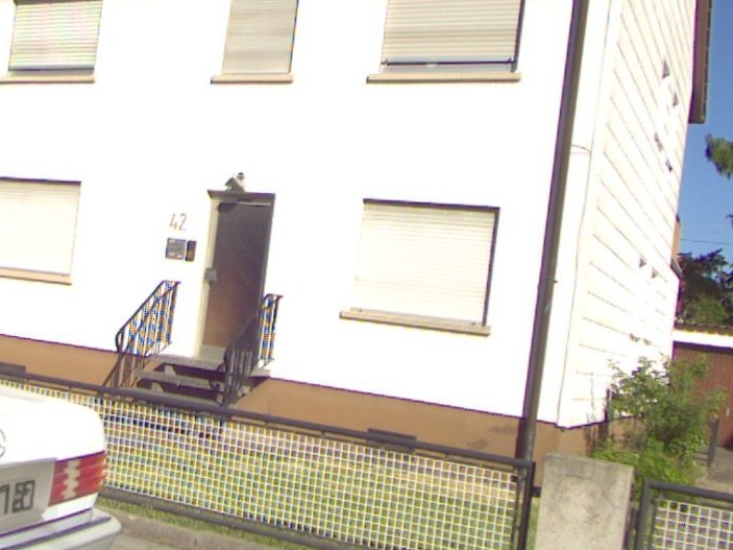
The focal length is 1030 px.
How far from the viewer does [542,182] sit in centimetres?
1172

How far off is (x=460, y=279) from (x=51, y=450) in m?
8.62

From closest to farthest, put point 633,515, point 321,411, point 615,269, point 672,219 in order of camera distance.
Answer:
point 633,515 < point 321,411 < point 615,269 < point 672,219

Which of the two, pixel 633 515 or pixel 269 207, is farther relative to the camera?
pixel 269 207

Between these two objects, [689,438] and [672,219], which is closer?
[689,438]

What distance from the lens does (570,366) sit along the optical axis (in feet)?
37.6

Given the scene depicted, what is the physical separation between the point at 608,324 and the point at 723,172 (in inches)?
1208

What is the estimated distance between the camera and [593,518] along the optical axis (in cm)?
541

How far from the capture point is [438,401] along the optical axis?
11858 millimetres

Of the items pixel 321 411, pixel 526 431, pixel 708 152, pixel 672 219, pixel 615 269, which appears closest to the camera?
pixel 526 431

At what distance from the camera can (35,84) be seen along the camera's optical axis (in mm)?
14082

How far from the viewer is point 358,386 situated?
12.2m

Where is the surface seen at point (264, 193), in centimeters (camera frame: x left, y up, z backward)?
(129, 97, -1278)

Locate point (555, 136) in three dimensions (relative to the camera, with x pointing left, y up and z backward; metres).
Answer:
(-1.91, 1.41, -11.70)

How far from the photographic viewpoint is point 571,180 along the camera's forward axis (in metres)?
11.6

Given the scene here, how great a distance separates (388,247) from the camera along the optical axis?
12.3m

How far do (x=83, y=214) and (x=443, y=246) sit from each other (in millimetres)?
4916

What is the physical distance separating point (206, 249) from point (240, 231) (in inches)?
19.8

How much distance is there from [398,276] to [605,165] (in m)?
2.43

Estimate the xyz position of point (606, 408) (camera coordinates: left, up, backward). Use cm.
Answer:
(-279, -157, -1337)

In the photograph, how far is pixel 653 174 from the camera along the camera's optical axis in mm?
15578

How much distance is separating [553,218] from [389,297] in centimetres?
196

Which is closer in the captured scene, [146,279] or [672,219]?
[146,279]
